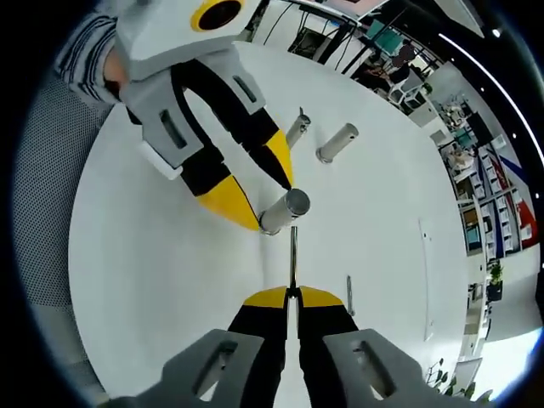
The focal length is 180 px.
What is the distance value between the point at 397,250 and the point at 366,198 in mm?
104

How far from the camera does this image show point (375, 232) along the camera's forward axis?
9.24 inches

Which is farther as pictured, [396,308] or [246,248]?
[396,308]

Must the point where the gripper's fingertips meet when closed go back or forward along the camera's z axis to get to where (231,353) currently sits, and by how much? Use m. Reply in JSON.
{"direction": "back", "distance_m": 0.078}

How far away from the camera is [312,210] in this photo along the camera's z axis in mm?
203

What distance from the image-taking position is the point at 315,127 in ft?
0.835

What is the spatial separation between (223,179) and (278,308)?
77 mm

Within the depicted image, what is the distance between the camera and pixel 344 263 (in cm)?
19.8

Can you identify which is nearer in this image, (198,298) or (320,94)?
(198,298)

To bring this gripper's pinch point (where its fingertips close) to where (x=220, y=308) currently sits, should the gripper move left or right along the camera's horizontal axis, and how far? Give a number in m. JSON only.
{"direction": "left", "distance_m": 0.059}

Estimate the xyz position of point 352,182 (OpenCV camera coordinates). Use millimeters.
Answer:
(101, -37, 246)

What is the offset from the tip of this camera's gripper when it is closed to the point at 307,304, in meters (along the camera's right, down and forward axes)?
(0.009, -0.010, -0.040)

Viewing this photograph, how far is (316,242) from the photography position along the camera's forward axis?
0.192 m

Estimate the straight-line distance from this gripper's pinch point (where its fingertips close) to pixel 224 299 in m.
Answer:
0.060

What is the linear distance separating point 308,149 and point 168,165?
18.9cm

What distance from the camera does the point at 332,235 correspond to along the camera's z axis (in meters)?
0.204

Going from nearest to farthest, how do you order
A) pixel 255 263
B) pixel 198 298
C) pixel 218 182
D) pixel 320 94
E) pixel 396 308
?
pixel 218 182, pixel 198 298, pixel 255 263, pixel 396 308, pixel 320 94

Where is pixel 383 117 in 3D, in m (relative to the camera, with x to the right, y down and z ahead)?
(0.282, -0.252, 0.400)

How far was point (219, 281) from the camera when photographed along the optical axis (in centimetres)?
14.2

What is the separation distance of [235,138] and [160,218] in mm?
100

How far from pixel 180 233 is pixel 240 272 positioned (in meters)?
0.065

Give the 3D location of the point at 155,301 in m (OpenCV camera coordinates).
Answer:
(-0.111, 0.082, 0.112)

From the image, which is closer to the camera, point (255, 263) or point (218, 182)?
point (218, 182)

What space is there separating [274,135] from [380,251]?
0.214 m

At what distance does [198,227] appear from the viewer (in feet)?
0.492

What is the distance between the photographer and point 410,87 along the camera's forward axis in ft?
4.861

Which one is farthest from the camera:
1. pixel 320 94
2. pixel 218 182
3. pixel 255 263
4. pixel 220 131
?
pixel 320 94
